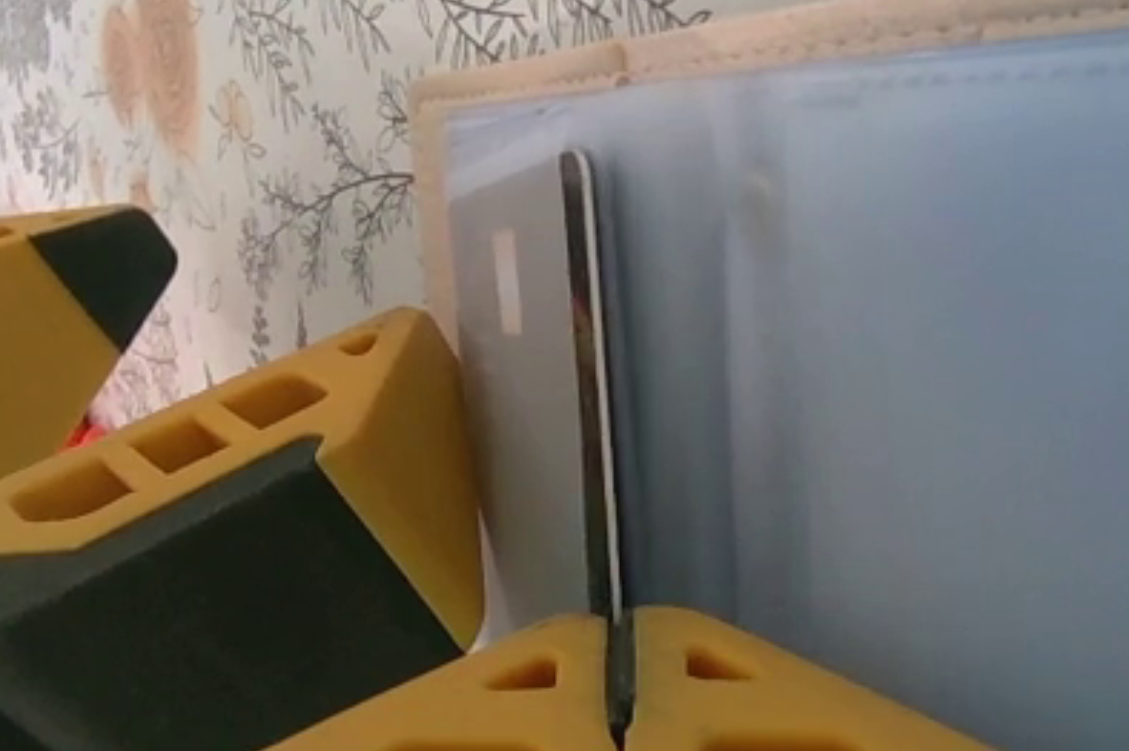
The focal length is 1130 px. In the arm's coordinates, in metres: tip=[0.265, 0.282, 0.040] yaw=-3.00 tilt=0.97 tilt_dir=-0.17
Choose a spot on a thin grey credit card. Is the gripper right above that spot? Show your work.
Thin grey credit card: pixel (560, 408)
Where the gripper would land: (804, 599)
Gap right in the picture ≈ -0.035 m
Gap up in the picture ≈ 0.010 m
Picture right, in the arm's axes = (cos(yaw), sin(yaw)) = (cos(-3.00), sin(-3.00)) = (-0.990, -0.141)
Picture up, in the arm's axes = (-sin(yaw), cos(yaw)) = (0.141, -0.990)
Move = gap right * picture right + gap up * picture up = -0.035 * (-0.990, -0.141) + 0.010 * (0.141, -0.990) = (0.036, -0.005) m
Target = tip + move = (0.265, 0.282) + (0.036, -0.005) = (0.301, 0.277) m
Distance to move = sqrt(0.036^2 + (-0.005)^2) = 0.036 m
Lined up (within 0.02 m)? 0.036 >= 0.02, so no
